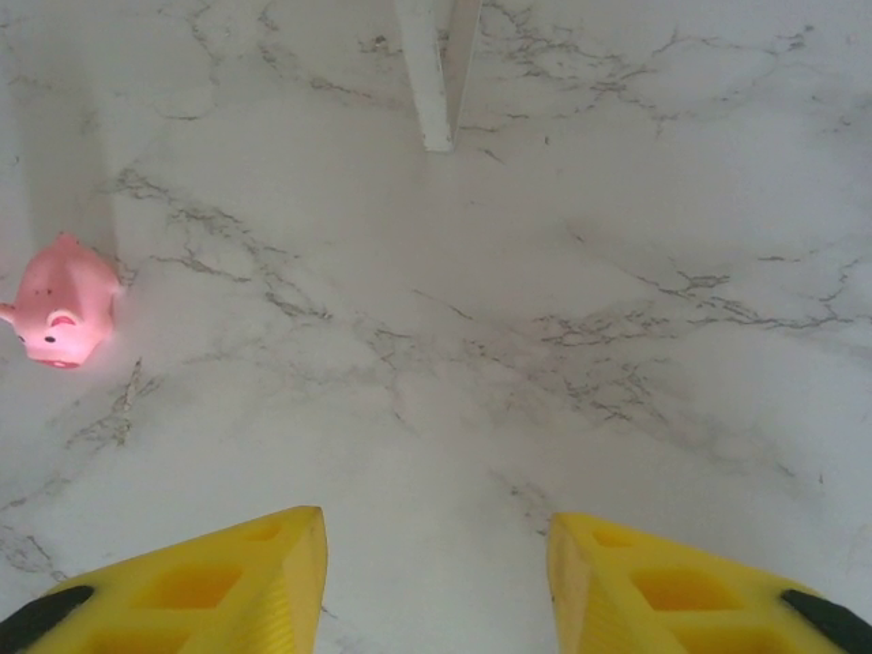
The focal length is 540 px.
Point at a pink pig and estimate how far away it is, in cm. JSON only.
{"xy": [59, 316], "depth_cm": 19.1}
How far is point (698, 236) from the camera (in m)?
0.203
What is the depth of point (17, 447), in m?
0.207
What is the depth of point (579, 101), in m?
0.226
